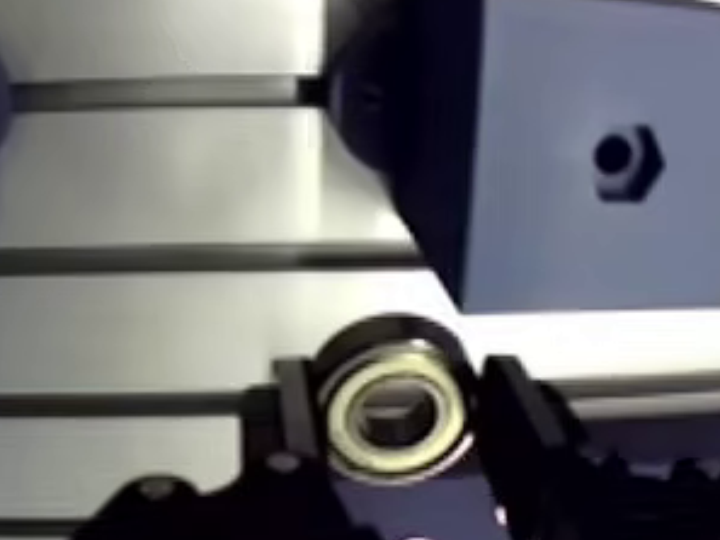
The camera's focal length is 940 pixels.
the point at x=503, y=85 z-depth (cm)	20
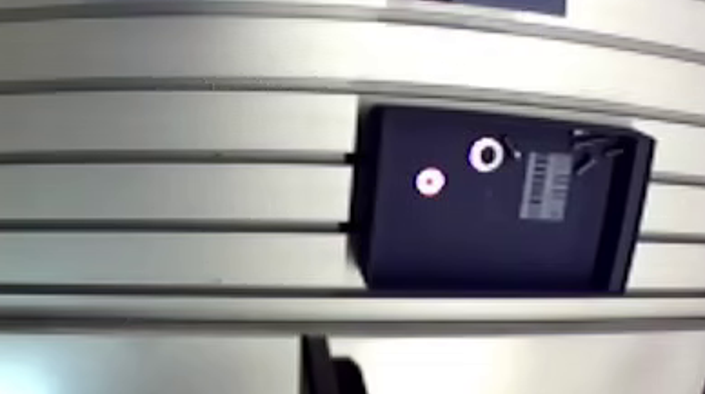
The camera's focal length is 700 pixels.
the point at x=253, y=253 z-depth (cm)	49
